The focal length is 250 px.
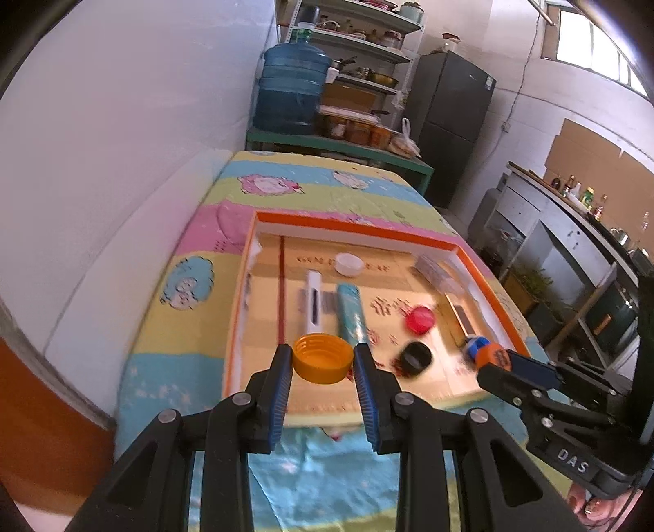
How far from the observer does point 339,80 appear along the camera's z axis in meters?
1.57

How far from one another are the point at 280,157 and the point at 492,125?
2.20m

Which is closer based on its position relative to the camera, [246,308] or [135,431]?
[135,431]

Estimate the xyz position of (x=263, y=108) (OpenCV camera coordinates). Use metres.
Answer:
(-0.233, -0.692, 0.781)

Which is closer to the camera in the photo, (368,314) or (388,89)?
(368,314)

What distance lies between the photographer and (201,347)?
177 mm

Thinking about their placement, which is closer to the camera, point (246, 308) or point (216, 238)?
point (246, 308)

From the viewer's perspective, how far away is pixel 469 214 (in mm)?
1998

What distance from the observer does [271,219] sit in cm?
29.0

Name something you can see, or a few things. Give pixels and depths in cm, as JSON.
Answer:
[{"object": "open yellow-orange cap", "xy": [323, 357], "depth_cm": 11.9}, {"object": "black cap", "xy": [416, 358], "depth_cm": 20.2}]

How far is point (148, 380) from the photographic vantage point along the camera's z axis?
0.14 m

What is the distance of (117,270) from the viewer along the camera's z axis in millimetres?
144

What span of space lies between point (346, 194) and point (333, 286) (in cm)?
28.5

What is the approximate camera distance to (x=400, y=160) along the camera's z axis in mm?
943

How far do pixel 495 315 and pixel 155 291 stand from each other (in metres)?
0.39

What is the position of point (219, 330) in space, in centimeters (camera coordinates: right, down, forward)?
(-8.6, 3.7, 19.2)

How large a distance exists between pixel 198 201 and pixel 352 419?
0.37 metres
